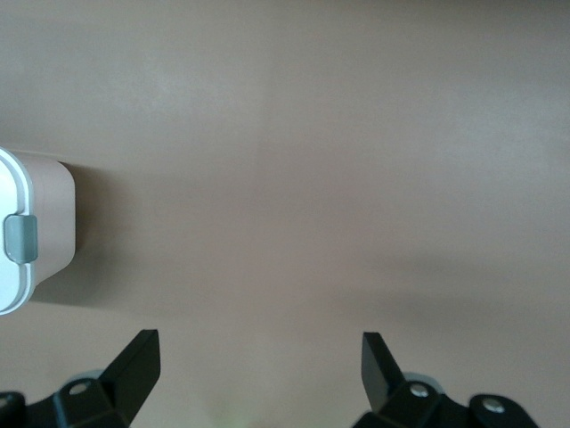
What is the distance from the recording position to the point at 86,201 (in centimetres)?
59.7

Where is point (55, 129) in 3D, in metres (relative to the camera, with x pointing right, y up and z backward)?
(-0.391, 0.145, -0.577)

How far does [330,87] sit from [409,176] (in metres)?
0.193

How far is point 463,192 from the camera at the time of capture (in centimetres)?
56.8

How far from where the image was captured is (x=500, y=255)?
584mm

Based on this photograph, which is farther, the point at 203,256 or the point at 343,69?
the point at 203,256

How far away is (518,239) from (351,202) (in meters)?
0.291

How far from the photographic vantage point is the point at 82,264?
2.023ft

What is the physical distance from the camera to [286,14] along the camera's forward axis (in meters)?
0.533

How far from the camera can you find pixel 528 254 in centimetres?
58.1

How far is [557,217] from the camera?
569 mm

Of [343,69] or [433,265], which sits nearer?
[343,69]

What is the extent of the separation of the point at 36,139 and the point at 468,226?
0.745 meters

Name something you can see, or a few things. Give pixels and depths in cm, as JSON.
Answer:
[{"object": "box", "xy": [52, 223], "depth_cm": 51.1}]

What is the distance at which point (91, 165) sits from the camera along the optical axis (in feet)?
1.920

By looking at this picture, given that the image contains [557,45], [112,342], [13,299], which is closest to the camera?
[13,299]

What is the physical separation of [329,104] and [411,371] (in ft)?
1.625

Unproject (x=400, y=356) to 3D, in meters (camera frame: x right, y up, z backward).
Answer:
(0.205, -0.256, -0.623)
